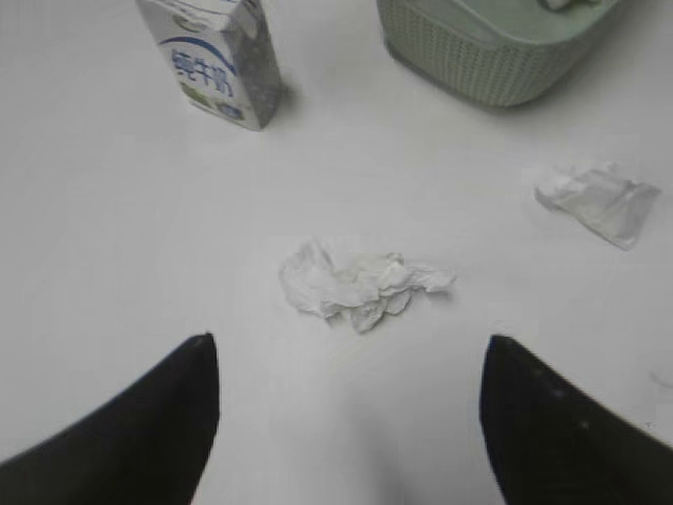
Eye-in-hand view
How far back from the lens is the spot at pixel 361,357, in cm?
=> Estimated at 30.4cm.
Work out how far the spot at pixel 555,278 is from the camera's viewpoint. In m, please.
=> The depth is 0.313m.
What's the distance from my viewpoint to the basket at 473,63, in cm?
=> 31.2cm or so.
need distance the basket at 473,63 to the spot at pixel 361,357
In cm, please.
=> It comes to 18.7cm.
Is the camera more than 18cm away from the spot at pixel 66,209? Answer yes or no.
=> Yes.
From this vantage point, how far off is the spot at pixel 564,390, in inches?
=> About 3.6in.
